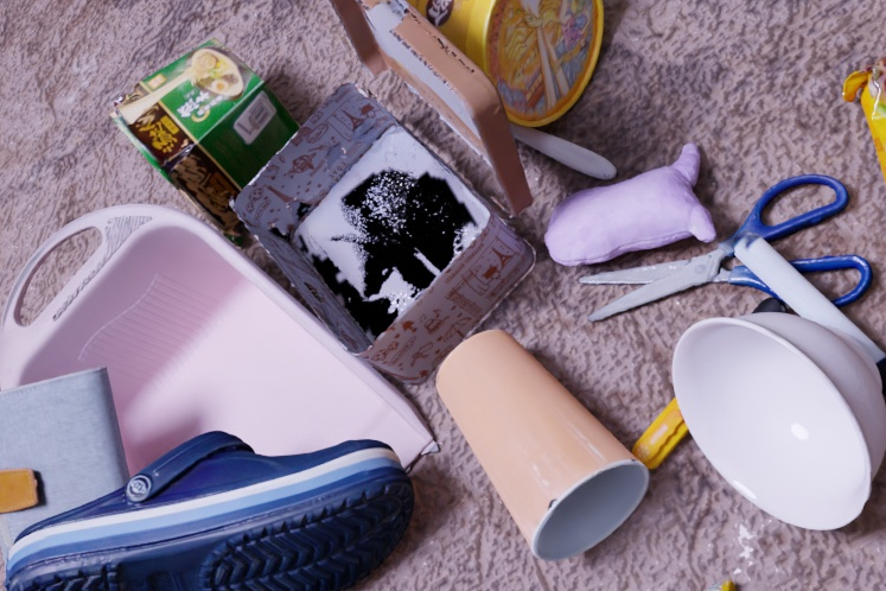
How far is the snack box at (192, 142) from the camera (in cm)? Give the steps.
Edge pixels: (113, 108), (246, 233)
True size ≈ 14.2 cm
Size in pixels = √((246 - 113)² + (233 - 108)²) = 183 px
Focal length ≈ 1090 px
Depth = focal length × true size / size in pixels = 1090 × 14.2 / 183 = 84.6 cm
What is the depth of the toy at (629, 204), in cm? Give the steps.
Edge pixels: (545, 245), (708, 211)
True size ≈ 10.4 cm
Size in pixels = √((708 - 545)² + (245 - 211)²) = 167 px
Depth = focal length × true size / size in pixels = 1090 × 10.4 / 167 = 67.9 cm
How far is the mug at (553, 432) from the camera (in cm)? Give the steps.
Edge pixels: (442, 362), (612, 533)
True size ≈ 14.1 cm
Size in pixels = √((612 - 442)² + (533 - 362)²) = 241 px
Depth = focal length × true size / size in pixels = 1090 × 14.1 / 241 = 63.8 cm
